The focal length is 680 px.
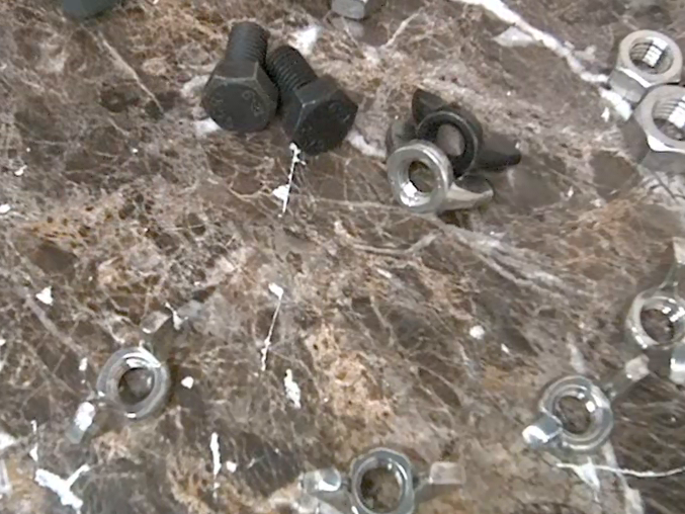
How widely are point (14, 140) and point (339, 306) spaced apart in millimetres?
122

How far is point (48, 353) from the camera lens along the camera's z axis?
0.196 meters

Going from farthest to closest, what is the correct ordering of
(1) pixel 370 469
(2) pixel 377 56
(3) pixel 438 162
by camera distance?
(2) pixel 377 56, (3) pixel 438 162, (1) pixel 370 469

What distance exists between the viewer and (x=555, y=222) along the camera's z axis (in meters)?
0.218

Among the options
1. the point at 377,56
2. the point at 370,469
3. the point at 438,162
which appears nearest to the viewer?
the point at 370,469

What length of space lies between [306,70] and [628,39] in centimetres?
11.0

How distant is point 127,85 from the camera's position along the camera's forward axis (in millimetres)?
235

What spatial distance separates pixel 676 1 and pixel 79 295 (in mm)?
230

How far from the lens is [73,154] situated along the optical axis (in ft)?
0.734

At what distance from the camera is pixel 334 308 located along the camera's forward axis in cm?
20.5

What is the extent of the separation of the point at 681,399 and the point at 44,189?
20.3 centimetres

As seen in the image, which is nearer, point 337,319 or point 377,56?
point 337,319

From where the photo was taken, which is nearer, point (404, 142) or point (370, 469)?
point (370, 469)

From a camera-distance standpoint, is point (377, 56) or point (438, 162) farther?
point (377, 56)

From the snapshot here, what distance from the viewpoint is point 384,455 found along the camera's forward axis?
0.595 ft

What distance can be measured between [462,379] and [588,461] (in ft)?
0.128

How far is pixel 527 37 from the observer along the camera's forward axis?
0.811 feet

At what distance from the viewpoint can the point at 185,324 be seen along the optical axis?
0.661ft

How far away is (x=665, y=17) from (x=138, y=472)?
229 millimetres

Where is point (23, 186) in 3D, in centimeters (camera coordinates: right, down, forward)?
(-10.4, -2.1, 21.8)

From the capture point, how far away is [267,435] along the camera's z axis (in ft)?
0.620

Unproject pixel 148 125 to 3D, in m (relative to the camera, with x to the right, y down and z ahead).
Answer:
(-0.066, -0.041, 0.229)

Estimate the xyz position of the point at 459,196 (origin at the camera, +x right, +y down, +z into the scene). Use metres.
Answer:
(0.036, -0.017, 0.212)
